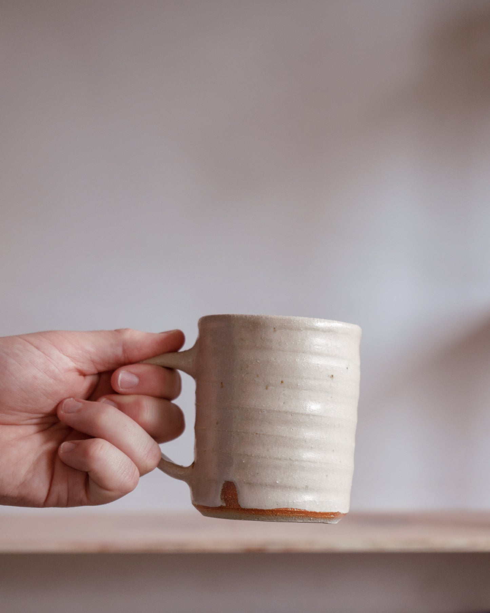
[INFO] the mug handle at (x=190, y=369) depth from viewpoint: 0.457 m
[INFO] distance camera to the terracotta clay rim at (x=264, y=513): 0.416 m
[INFO] camera range to the ceramic mug at (x=271, y=416): 0.418 m
[INFO] real distance the terracotta clay rim at (x=264, y=513) to the ceramic mug at (x=271, y=416): 0.046 m
[INFO] direct distance the mug handle at (x=190, y=369)–the mug rim at (x=288, y=318): 0.066 m
